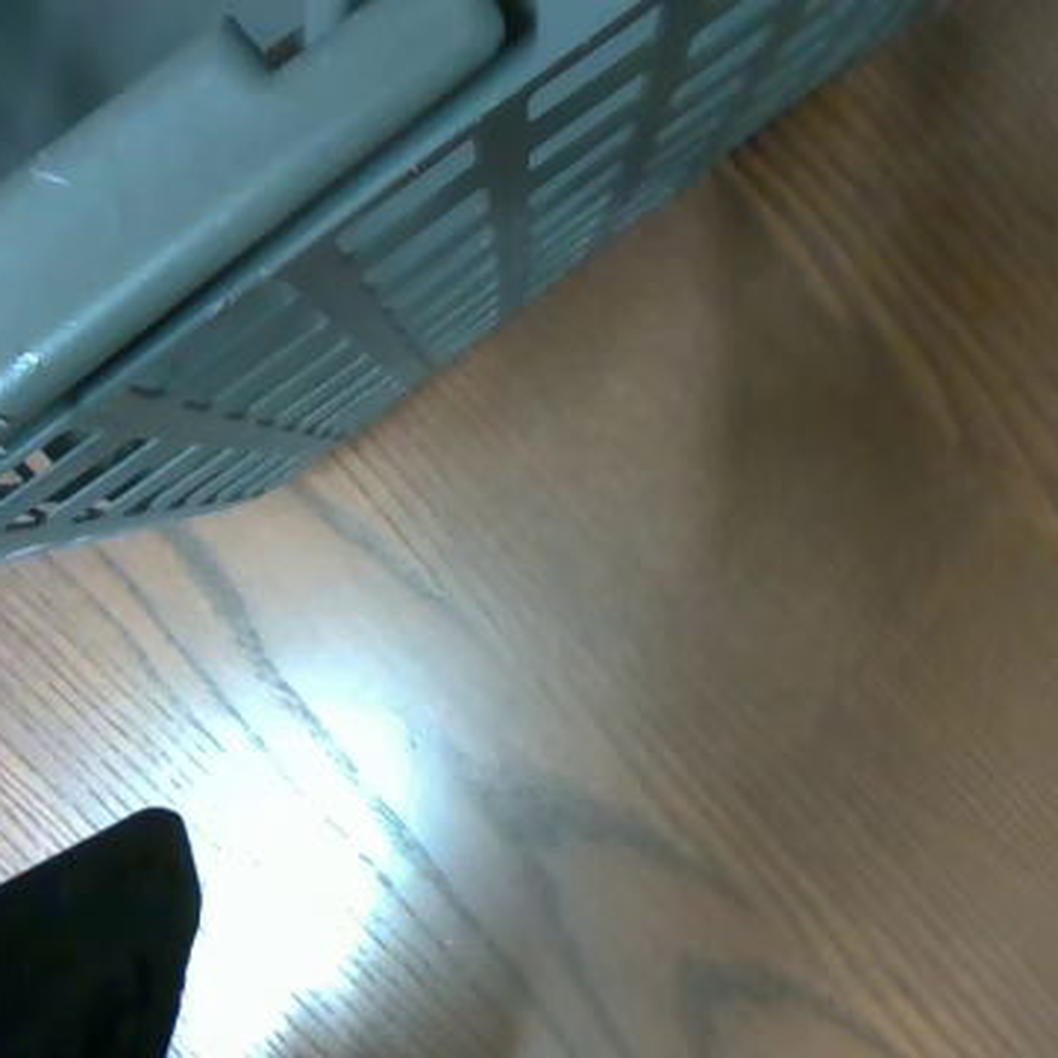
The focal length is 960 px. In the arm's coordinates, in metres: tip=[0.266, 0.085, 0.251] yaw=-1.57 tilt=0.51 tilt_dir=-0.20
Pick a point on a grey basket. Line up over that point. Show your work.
Grey basket: at (186, 283)
Going straight down, the gripper lands at: (564, 649)
Gap right in the image: about -0.052 m
Gap up in the image: about 0.063 m
Image right, in the arm's axes = (cos(yaw), sin(yaw)) = (cos(-1.57), sin(-1.57)) = (0.001, -1.000)
Image up, in the arm's axes = (-sin(yaw), cos(yaw)) = (1.000, 0.001)
Move = gap right * image right + gap up * image up = -0.052 * (0.001, -1.000) + 0.063 * (1.000, 0.001) = (0.063, 0.052) m
Goal = tip + move = (0.266, 0.085) + (0.063, 0.052) = (0.329, 0.137) m
Distance to move = sqrt(0.063^2 + 0.052^2) = 0.082 m
Lined up before moving (within 0.02 m)? 0.082 >= 0.02, so no
